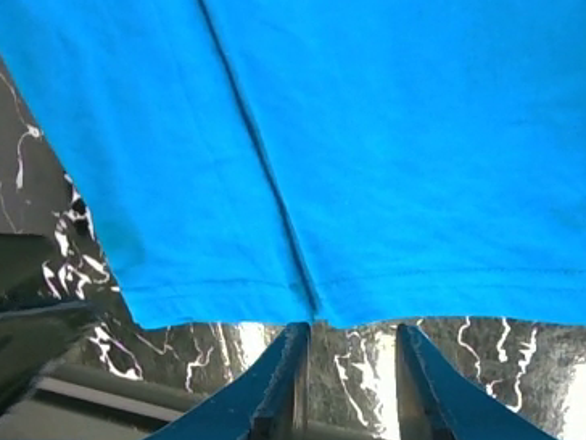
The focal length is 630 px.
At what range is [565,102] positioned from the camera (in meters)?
0.185

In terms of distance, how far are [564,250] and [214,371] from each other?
0.197m

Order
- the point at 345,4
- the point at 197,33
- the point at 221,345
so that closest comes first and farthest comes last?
1. the point at 345,4
2. the point at 197,33
3. the point at 221,345

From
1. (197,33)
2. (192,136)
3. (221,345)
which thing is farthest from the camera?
(221,345)

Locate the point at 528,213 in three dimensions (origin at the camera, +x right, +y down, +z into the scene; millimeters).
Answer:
(79, -2, 206)

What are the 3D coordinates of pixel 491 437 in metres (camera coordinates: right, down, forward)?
(0.025, 0.028, 0.077)

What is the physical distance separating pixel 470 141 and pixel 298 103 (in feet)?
0.208

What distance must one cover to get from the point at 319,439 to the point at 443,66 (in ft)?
0.687

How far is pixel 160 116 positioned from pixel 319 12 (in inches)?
3.31

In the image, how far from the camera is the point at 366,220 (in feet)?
0.782

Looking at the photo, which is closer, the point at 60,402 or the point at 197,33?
the point at 197,33

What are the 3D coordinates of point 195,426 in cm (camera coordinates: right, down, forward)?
(-1.3, 2.8, 8.7)

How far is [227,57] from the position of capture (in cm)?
23.5

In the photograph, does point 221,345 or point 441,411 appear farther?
point 221,345

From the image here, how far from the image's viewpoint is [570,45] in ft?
0.585

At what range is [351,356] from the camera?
0.932 ft

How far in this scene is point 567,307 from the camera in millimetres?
208

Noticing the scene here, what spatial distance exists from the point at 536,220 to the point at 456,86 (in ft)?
0.170

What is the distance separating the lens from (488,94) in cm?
19.7

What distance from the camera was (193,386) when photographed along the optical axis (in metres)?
0.346

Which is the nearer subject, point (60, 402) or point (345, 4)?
point (345, 4)

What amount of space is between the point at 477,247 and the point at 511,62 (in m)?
0.066

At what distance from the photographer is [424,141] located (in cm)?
21.5
